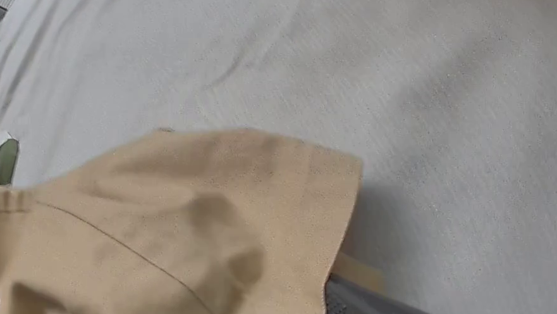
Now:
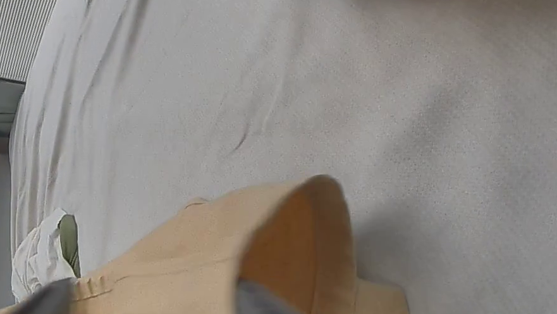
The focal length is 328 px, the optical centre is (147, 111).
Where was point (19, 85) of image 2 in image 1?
[2, 10]
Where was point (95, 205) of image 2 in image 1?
[45, 129]
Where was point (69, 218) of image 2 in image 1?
[12, 142]
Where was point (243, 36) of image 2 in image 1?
out of view
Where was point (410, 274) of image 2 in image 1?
[406, 246]
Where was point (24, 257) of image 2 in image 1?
out of view
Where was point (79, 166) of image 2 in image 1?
[38, 90]
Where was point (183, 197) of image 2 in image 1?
[143, 127]
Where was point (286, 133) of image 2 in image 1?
[283, 66]
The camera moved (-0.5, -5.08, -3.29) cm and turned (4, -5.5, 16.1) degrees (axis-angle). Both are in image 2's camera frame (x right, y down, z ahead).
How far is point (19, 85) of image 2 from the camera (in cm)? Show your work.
In image 1: (2, 10)
Lens distortion: too large to triangulate
Depth by eye ≈ 137.2 cm
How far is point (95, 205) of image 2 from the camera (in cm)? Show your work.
In image 1: (45, 129)
Lens distortion: small
Without the rotation = (45, 129) rotated by (-4, 5.5, -16.1) degrees = (89, 174)
Disparity in y = 174 - 205 = -31 px
Pixels from centre = 174 - 111 = 63 px
Depth = (focal length · move down - pixels from centre · move ahead) / disparity = (328 · (-5.08) - 63 · (-3.29)) / (-31) = (-1666.24 - (-207.27)) / (-31) = -1458.97 / (-31) = 47.1 cm
